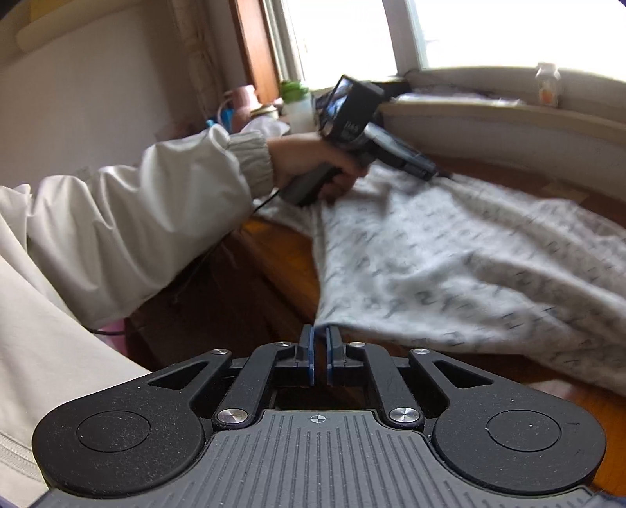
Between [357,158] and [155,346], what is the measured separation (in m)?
1.491

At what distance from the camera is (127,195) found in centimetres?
25.4

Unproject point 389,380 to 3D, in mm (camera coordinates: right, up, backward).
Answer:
(19, -32, -74)

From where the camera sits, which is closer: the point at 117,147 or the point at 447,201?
the point at 447,201

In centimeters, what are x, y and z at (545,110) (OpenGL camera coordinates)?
(34.0, 23.1, -30.0)

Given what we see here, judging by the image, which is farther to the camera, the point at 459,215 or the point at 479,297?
the point at 459,215

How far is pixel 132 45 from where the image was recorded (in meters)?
1.189

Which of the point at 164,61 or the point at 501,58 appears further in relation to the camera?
the point at 164,61

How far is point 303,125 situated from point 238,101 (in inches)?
11.60

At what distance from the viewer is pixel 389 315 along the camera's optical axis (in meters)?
0.190

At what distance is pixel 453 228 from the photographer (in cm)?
25.4

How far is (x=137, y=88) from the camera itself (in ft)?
4.455

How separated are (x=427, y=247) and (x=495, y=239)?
65mm

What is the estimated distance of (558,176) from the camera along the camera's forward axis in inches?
13.65

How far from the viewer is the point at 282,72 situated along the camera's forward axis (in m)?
1.092

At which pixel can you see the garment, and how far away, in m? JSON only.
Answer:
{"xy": [450, 250], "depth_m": 0.226}

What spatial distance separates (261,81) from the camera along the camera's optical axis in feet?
3.554

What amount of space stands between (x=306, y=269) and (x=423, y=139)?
441 mm
